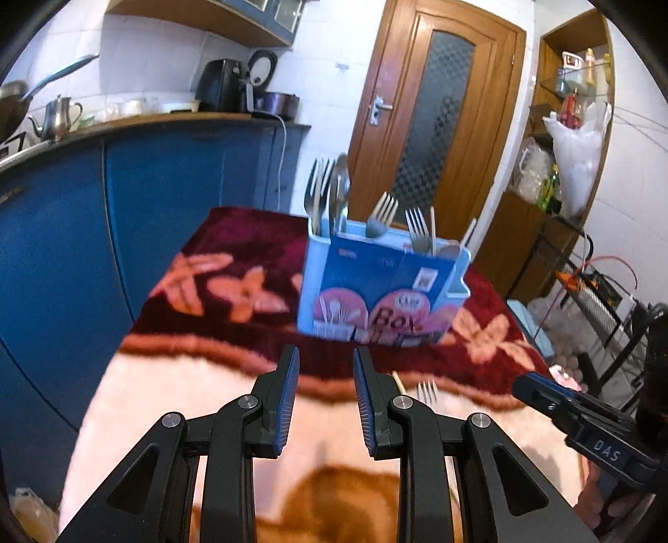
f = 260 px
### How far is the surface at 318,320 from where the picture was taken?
~10.4in

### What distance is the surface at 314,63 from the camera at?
~43.4in

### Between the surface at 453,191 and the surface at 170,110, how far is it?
~58.2in

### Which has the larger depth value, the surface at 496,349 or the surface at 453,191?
the surface at 453,191

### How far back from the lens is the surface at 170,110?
~25.9in

